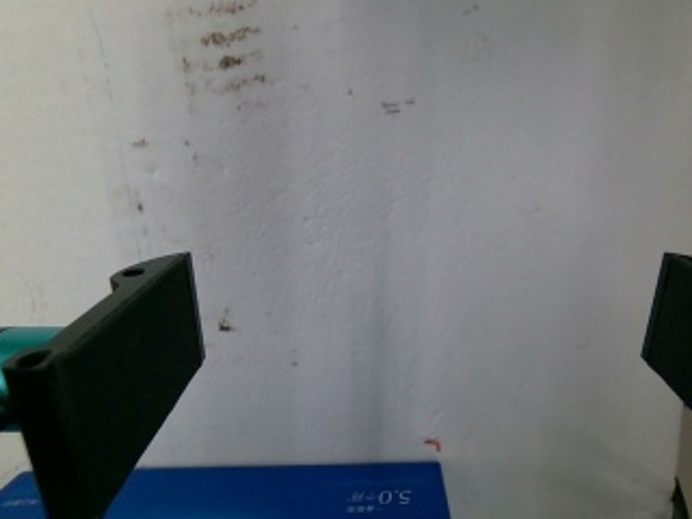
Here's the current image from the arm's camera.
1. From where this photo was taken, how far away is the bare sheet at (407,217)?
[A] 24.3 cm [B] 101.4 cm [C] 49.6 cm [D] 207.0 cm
A
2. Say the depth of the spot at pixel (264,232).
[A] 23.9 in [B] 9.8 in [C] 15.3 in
B
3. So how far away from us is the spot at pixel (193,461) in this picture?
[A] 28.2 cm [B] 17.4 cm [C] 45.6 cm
A
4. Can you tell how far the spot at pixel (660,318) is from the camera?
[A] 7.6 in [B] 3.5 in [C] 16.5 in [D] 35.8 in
B
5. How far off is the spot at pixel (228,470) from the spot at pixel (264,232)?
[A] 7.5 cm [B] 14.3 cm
B
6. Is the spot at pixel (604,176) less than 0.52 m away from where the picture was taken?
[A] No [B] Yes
B
